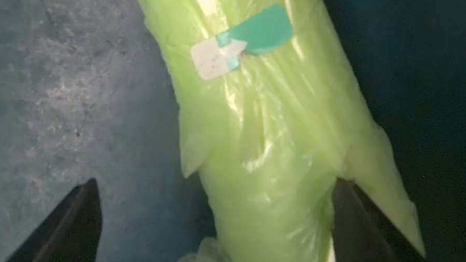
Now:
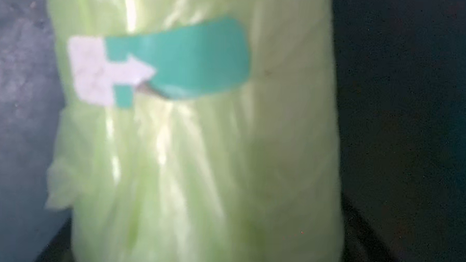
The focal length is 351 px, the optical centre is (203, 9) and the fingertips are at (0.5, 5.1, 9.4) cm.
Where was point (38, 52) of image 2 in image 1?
[121, 71]
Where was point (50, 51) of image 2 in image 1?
[128, 70]
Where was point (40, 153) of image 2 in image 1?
[122, 140]
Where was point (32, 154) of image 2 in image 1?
[116, 141]
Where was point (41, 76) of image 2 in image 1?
[123, 87]
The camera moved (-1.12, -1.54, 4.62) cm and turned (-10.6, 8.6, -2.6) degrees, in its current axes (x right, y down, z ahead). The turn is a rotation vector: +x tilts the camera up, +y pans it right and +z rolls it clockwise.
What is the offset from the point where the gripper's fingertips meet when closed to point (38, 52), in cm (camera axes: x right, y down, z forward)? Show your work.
Same point in image 1: (121, 71)
Lens distortion: small
Without the rotation = (121, 71) rotated by (10.6, -8.6, 2.6) degrees = (63, 2)
Parallax in y = 2 - 52 = -50 px
Pixels from centre = 2 - 9 = -7 px
Depth = (focal length * move down - pixels from centre * move ahead) / parallax = (351 * (-1.54) - (-7) * 4.62) / (-50) = (-540.54 - (-32.34)) / (-50) = -508.2 / (-50) = 10.2 cm
Right of the camera = (x - centre x) * depth / focal length = (38 - 203) * 10.2 / 351 = -4.8 cm
Down from the camera = (y - centre y) * depth / focal length = (52 - 9) * 10.2 / 351 = 1.2 cm
From the fingertips = (right, down, depth) - fingertips = (-4.8, 1.2, 10.2) - (0.5, 5.1, 9.4) = (-5.3, -3.9, 0.8) cm
Between the fingers? no
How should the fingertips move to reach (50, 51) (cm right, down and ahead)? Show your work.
Same point in image 1: (128, 70)
Lens distortion: small
Without the rotation = (128, 70) rotated by (10.6, -8.6, 2.6) degrees = (71, 1)
Parallax in y = 1 - 51 = -50 px
Pixels from centre = 1 - 9 = -8 px
Depth = (focal length * move down - pixels from centre * move ahead) / parallax = (351 * (-1.54) - (-8) * 4.62) / (-50) = (-540.54 - (-36.96)) / (-50) = -503.58 / (-50) = 10.1 cm
Right of the camera = (x - centre x) * depth / focal length = (50 - 203) * 10.1 / 351 = -4.4 cm
Down from the camera = (y - centre y) * depth / focal length = (51 - 9) * 10.1 / 351 = 1.2 cm
From the fingertips = (right, down, depth) - fingertips = (-4.4, 1.2, 10.1) - (0.5, 5.1, 9.4) = (-4.9, -3.9, 0.7) cm
Between the fingers? no
